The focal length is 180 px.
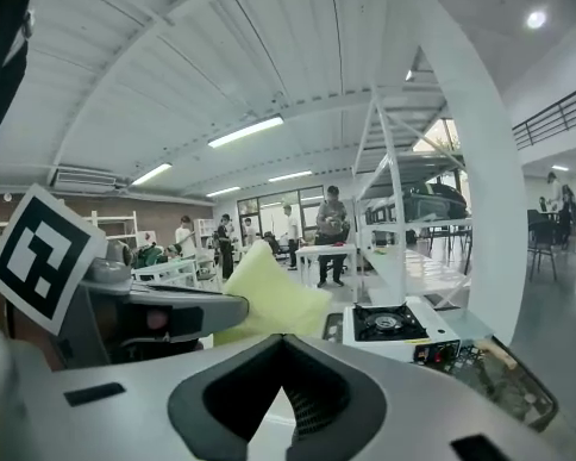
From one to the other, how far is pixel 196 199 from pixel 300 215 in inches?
118.82

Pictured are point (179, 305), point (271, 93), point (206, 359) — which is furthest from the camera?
point (271, 93)

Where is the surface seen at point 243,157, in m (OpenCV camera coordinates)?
(-1.030, -1.706, 4.007)

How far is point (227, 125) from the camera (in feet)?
8.776

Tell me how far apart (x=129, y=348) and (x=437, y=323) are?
0.703 meters

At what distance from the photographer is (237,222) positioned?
16.158ft

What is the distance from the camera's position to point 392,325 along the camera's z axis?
0.478m

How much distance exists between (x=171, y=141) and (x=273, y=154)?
2.183 meters

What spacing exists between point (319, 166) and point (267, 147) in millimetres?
1612

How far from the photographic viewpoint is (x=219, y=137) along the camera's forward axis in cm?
239.8

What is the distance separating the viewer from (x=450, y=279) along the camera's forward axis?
100.1cm

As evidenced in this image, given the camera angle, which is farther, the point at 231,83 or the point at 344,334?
the point at 231,83

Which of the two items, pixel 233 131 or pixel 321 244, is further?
pixel 321 244

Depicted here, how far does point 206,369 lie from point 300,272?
8.084ft

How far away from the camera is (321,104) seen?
91.30 inches

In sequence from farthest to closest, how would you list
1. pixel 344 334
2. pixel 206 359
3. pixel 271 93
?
pixel 271 93
pixel 344 334
pixel 206 359

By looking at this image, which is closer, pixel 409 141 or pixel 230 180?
pixel 409 141

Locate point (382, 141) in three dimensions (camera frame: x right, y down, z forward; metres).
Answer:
(0.962, -0.925, 1.637)

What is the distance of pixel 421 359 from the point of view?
353mm

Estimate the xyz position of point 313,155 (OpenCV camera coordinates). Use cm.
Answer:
(64.0, -188.5, 434.5)

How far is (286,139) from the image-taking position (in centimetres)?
348.7

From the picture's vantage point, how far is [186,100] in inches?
74.69

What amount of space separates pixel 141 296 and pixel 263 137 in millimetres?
3716
